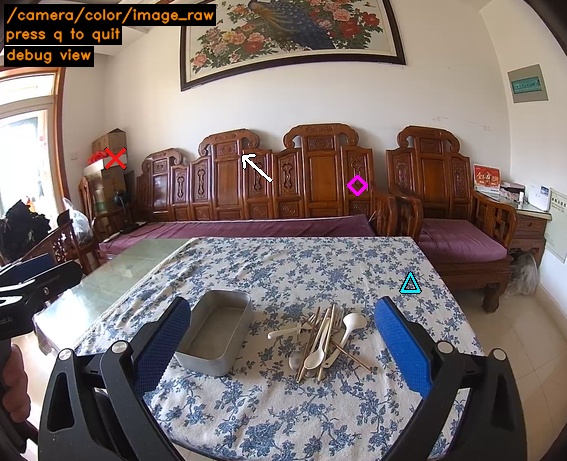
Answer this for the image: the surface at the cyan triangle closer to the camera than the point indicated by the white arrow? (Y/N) Y
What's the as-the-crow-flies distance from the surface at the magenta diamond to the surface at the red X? approx. 2.14 m
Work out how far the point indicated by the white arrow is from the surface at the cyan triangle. approx. 1.41 m
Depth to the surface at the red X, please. approx. 1.63 m
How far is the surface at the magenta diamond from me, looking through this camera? approx. 1.44 m
